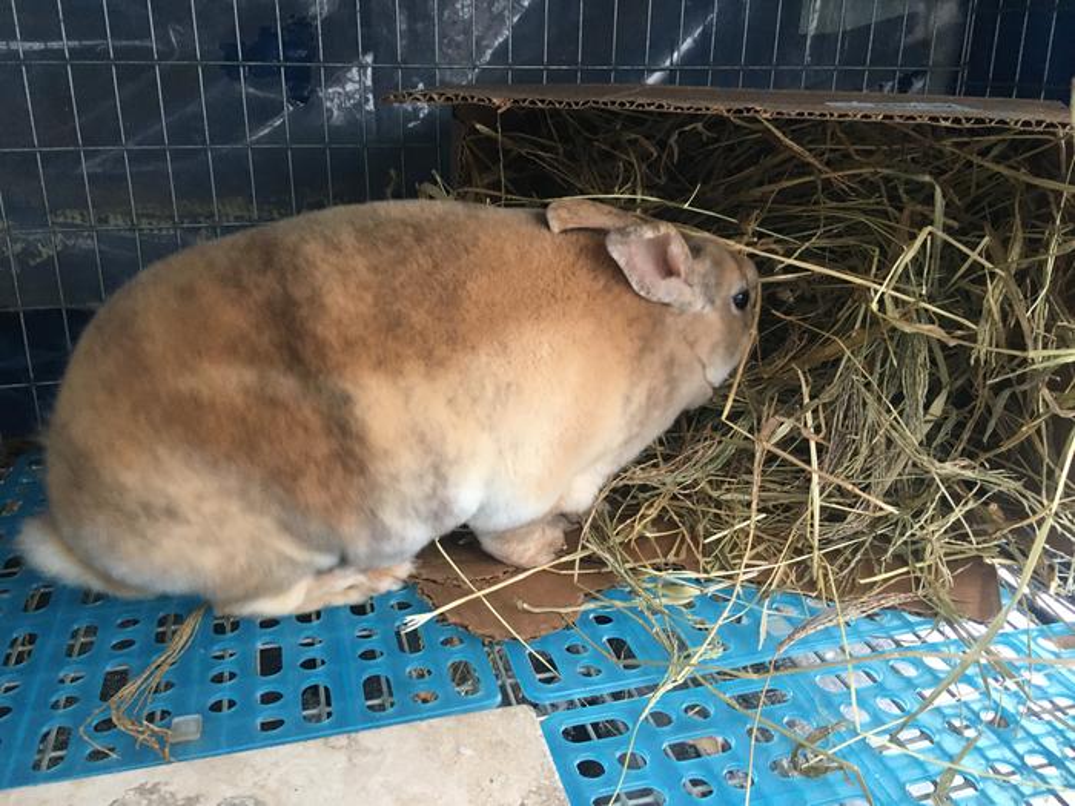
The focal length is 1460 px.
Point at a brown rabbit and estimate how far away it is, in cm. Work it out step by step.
Position in the image: (372, 396)
Edges: (28, 525), (753, 286)
Span in the image = sqrt((753 - 28)^2 + (525 - 286)^2) = 763 px
Actual span: about 37.0 cm
Depth = focal length * actual span / span in the image = 1460 * 37.0 / 763 = 70.8 cm
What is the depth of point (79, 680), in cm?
70.0
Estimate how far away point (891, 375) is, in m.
0.81
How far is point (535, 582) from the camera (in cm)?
77.7
